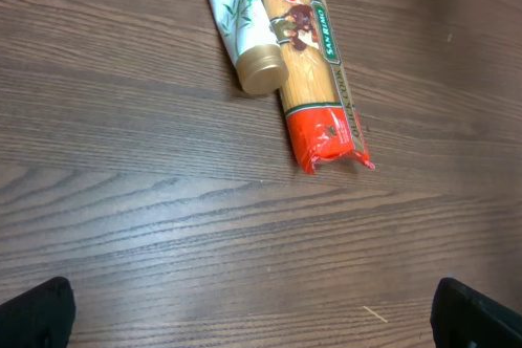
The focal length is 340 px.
| end-effector offset to the Pantene tube at [240, 15] | 0.7 cm left, 6.8 cm up, 29.8 cm forward |
